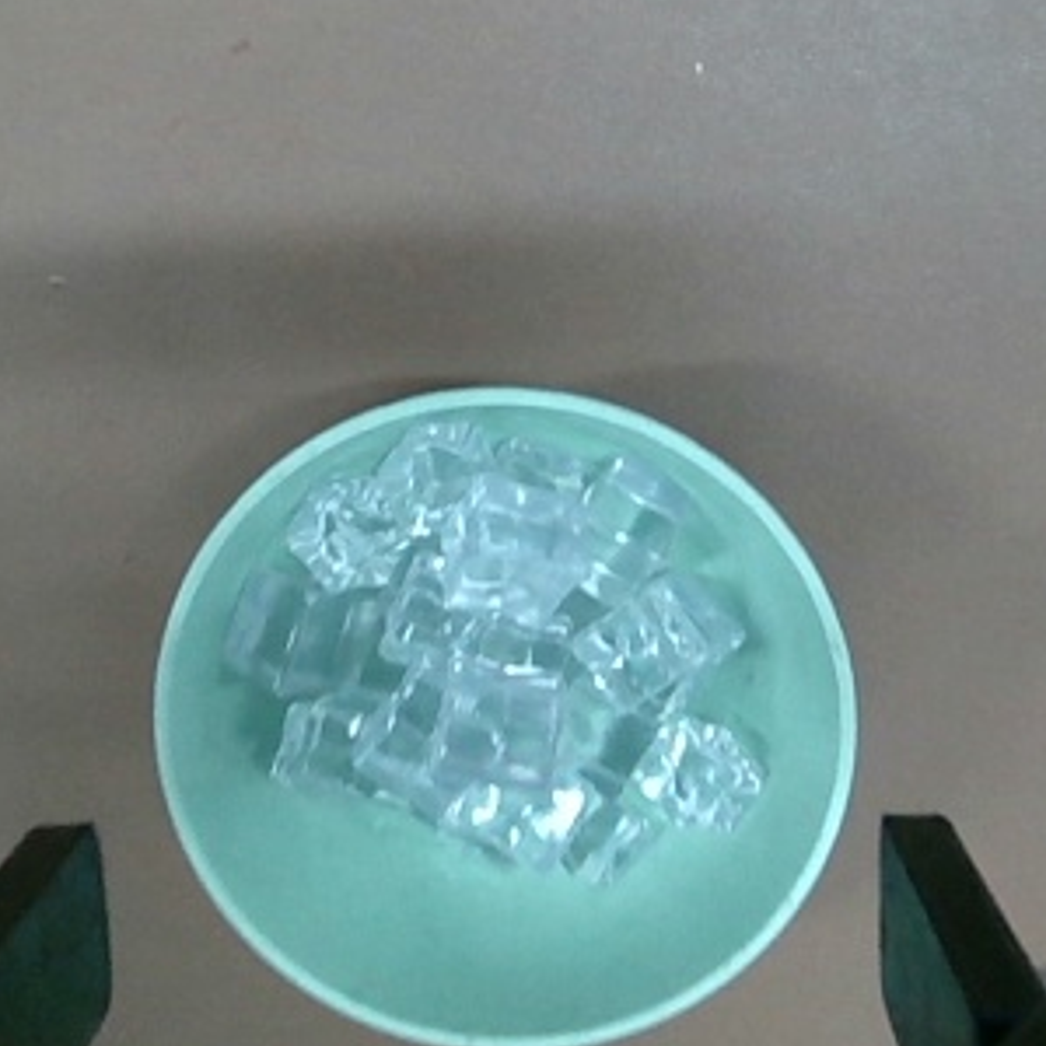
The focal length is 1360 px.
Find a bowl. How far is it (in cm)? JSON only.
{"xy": [446, 946], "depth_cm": 28.7}
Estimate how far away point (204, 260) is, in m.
0.300
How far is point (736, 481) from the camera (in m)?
0.249
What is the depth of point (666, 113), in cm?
29.3
